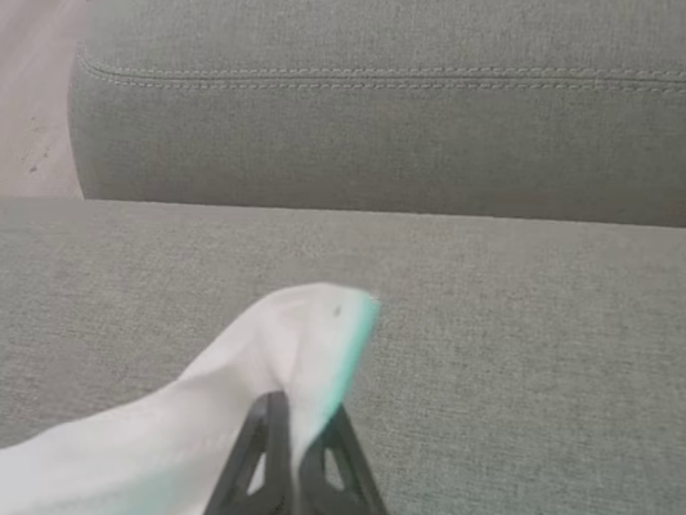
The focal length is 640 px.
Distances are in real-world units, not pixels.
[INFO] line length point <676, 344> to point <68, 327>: 8.2 in.
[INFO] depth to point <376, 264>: 9.7 in.
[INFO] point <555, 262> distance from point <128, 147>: 12.5 in.
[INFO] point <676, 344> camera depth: 8.1 in.
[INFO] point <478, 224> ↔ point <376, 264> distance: 1.9 in.
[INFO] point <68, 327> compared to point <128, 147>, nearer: Point <68, 327>.
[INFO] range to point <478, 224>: 10.5 in.
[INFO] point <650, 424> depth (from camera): 7.3 in.
